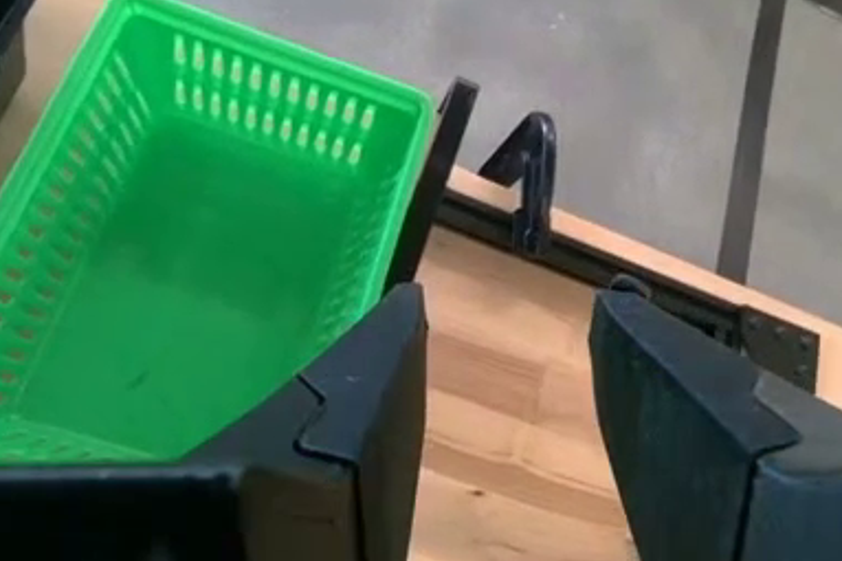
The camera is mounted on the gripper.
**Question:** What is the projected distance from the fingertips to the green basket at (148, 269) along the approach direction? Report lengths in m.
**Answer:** 0.137 metres

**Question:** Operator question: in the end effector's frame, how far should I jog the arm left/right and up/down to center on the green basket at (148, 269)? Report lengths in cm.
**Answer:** left 11.9 centimetres, then down 6.2 centimetres

